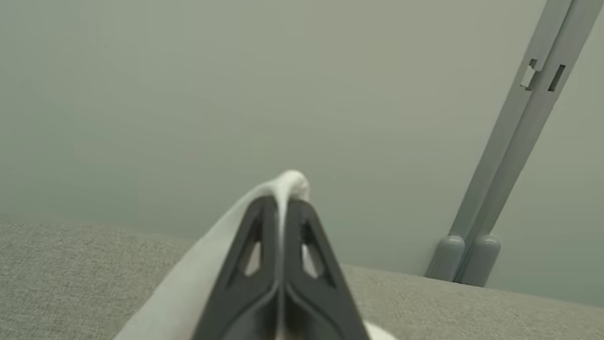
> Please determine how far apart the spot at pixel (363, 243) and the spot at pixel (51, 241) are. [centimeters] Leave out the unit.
45.6
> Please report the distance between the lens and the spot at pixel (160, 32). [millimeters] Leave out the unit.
538
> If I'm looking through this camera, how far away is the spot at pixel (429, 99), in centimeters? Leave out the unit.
59.2
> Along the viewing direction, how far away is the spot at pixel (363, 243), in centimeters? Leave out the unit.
68.1
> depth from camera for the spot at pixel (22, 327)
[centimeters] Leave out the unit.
23.0
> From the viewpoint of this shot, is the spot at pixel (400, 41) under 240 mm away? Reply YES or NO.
NO
